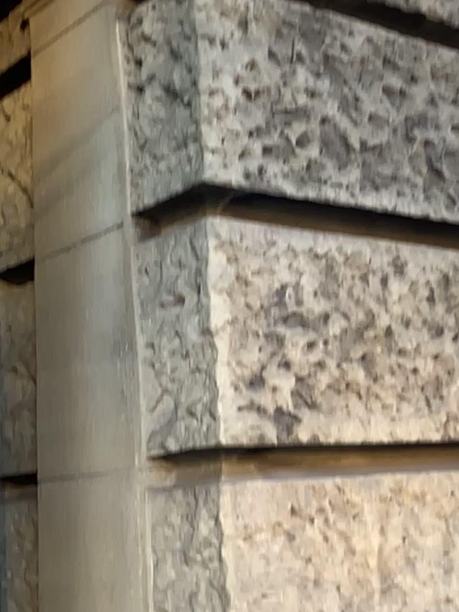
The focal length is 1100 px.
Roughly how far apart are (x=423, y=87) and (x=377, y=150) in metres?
0.25

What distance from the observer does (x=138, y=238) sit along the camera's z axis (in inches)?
89.1

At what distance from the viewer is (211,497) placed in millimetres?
2033

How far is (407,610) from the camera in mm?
2224

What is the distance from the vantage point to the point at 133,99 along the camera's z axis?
230 cm

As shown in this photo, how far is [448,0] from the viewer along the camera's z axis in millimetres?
2651

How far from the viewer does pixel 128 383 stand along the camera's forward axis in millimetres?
2212

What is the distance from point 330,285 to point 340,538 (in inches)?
20.0

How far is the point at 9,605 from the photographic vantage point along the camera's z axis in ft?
8.31

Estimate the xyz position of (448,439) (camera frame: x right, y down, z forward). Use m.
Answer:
(0.49, 0.30, 2.43)

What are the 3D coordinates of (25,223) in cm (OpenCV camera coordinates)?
(-48, -20, 259)

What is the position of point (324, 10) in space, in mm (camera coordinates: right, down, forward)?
(212, -656, 2408)

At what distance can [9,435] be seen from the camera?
2503 millimetres

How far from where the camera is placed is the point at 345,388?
2233 millimetres
